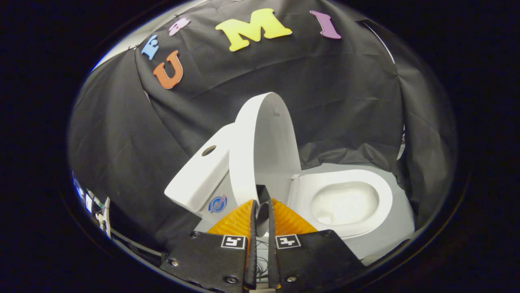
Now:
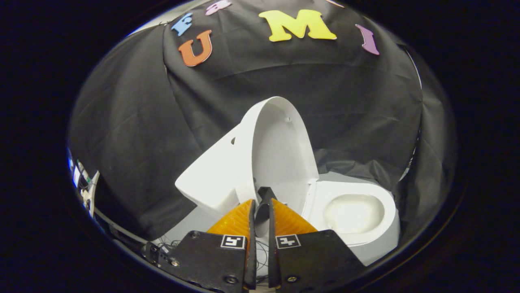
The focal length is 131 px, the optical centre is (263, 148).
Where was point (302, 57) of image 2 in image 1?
[264, 59]
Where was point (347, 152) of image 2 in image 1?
[335, 141]
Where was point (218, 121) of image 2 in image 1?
[205, 136]
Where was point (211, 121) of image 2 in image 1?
[199, 137]
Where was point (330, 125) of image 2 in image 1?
[309, 118]
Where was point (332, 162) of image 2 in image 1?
[323, 153]
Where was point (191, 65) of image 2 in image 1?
[169, 88]
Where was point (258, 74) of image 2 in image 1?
[229, 85]
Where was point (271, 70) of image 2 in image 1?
[239, 79]
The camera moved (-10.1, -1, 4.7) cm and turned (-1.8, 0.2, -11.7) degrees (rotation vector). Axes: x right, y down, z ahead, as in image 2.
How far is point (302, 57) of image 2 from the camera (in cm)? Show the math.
Match in image 1: (264, 59)
Lens distortion: too large to triangulate
Depth by eye ~ 56.7 cm
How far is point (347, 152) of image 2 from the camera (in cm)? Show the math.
Match in image 1: (335, 141)
Lens distortion: too large to triangulate
Depth by eye ~ 97.5 cm
